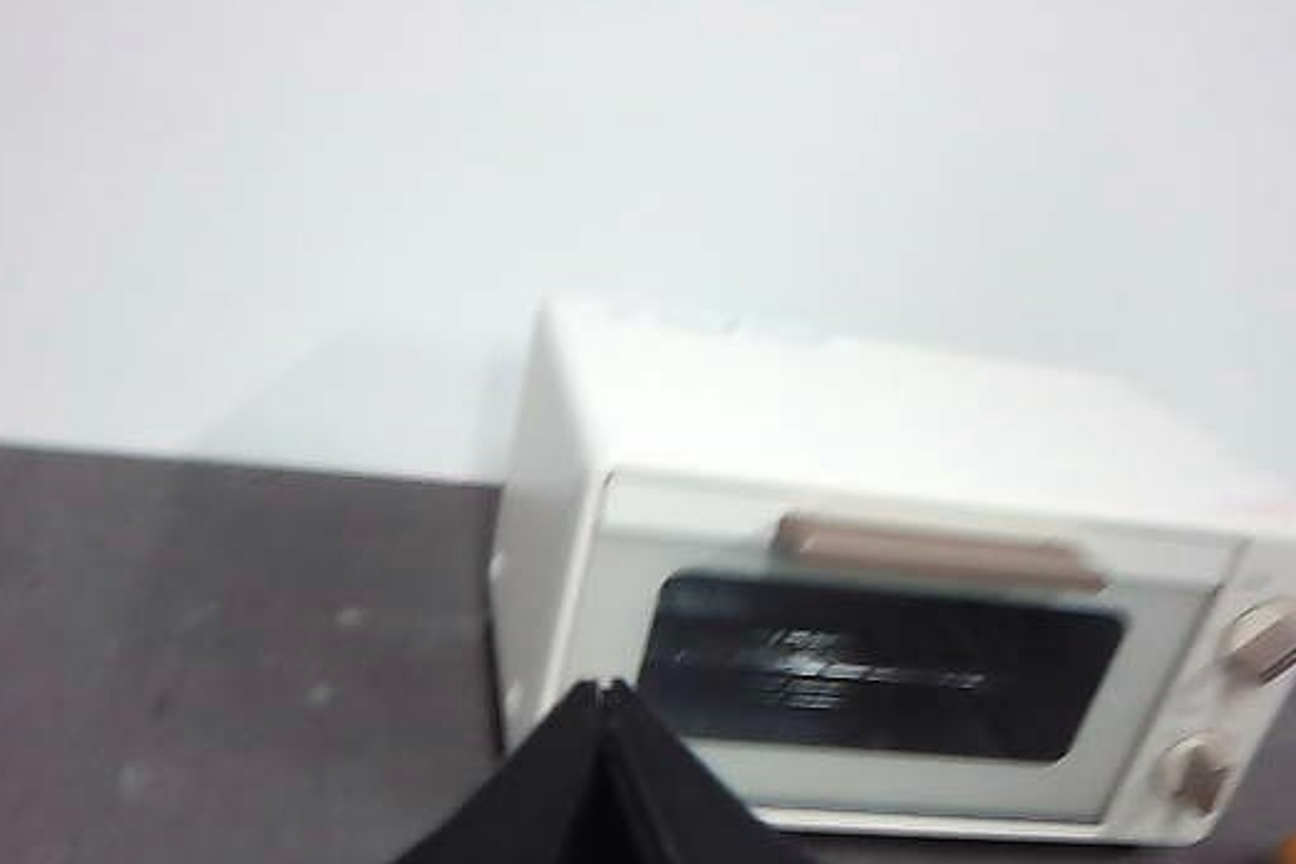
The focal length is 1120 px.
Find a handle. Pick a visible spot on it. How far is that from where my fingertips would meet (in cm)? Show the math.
Where the fingertips would meet: at (608, 761), depth: about 12.3 cm
Handle: at (815, 540), depth: about 44.0 cm
Forward = object depth - fingertip depth = 44.0 - 12.3 = 31.7 cm
Right of the fingertips: about 8.3 cm
Down from the fingertips: about -1.0 cm
Distance = sqrt(forward^2 + right^2 + down^2) = sqrt(31.7^2 + 8.3^2 + (-1.0)^2) = 32.8 cm
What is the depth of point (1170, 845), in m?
0.624
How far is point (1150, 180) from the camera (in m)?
0.836
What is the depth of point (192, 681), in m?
0.583
